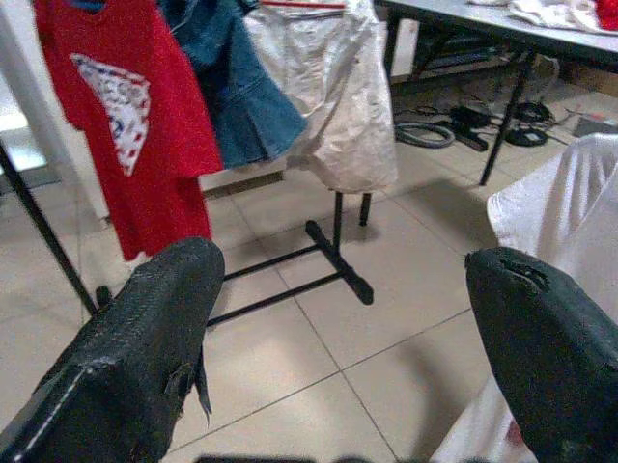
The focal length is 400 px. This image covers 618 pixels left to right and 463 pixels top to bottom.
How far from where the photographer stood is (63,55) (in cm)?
62.4

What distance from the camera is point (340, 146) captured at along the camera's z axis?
0.808m

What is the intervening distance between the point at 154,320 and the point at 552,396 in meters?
0.069

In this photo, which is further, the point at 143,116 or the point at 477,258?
the point at 143,116

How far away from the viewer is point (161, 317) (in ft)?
0.220

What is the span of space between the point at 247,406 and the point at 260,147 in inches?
22.80

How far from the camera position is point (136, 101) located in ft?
2.064

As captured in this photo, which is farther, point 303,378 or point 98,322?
point 303,378

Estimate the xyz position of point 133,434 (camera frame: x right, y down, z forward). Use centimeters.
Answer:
(-3.0, 3.4, 6.5)

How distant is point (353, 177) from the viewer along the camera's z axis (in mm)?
862

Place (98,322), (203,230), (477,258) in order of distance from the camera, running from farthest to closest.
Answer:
(203,230), (477,258), (98,322)

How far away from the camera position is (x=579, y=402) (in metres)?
0.062

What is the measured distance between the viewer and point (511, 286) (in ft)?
0.262

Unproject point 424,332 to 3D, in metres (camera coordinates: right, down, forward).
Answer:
(0.291, 0.261, 1.020)

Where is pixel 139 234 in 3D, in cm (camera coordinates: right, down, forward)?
(-38.1, 0.6, 86.3)

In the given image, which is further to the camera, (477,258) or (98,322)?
(477,258)

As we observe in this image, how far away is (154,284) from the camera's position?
0.236 ft

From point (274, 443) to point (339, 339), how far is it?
0.293m

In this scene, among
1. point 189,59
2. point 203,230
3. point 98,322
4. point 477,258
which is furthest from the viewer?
point 203,230

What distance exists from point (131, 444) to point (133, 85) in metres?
0.650

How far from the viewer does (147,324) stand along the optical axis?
64 millimetres

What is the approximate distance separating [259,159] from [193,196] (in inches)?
5.53

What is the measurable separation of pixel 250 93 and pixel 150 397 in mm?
599
